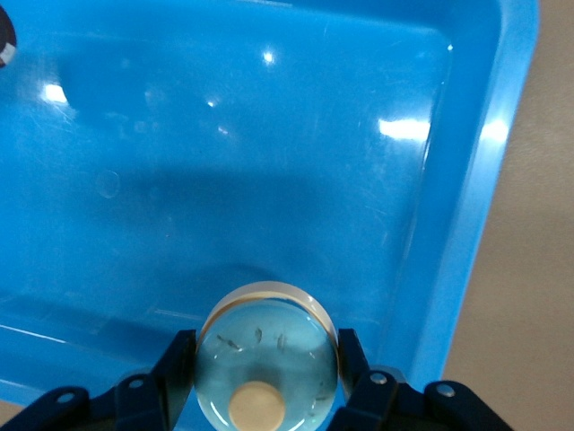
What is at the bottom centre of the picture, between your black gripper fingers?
A round, clear lid with a knob.

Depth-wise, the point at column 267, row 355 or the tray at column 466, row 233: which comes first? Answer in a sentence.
Comparing the point at column 267, row 355 with the tray at column 466, row 233, the nearer to the camera is the point at column 267, row 355.

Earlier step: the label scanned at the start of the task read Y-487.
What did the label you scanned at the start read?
Y-487

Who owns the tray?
Can't tell from the photo.

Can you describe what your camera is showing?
A shiny blue tray sits on a brownish surface, with black gripper fingers on either side of a round, see-through lid-like object with a pale knob.

